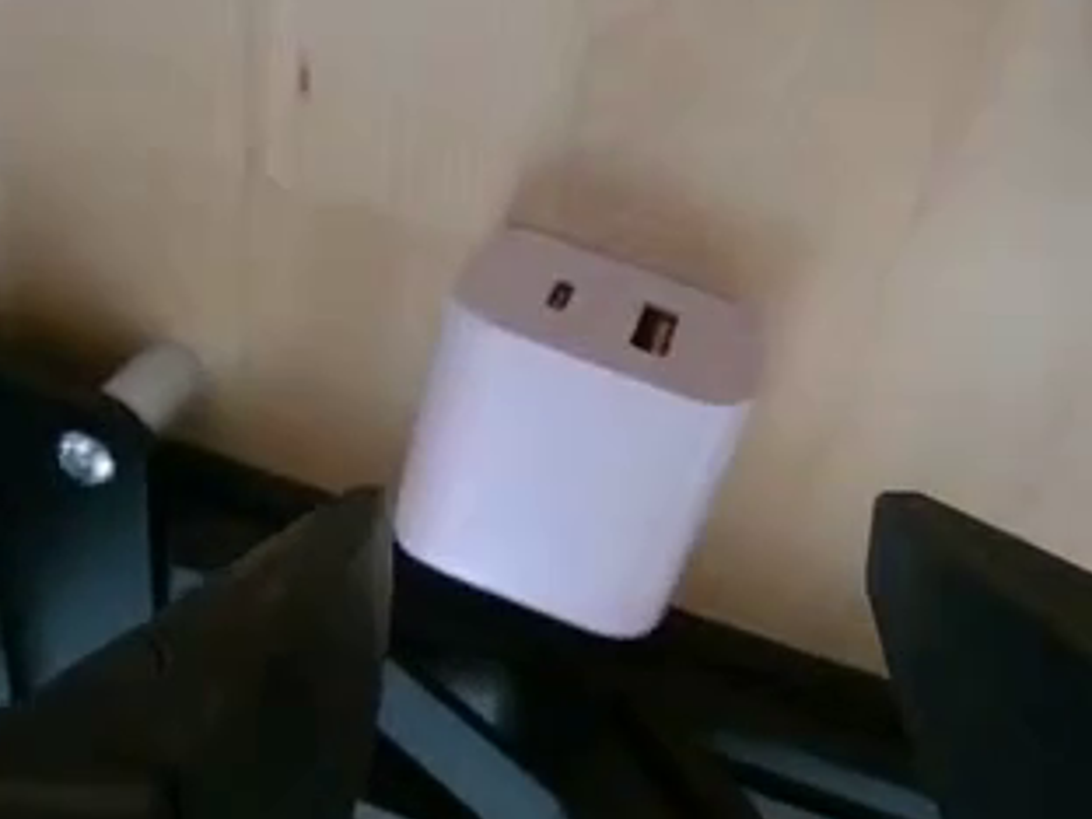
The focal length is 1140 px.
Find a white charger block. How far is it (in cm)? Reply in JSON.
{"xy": [596, 358], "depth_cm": 14.5}
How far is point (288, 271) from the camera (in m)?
0.18
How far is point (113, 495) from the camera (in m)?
0.18
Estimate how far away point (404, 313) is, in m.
0.18
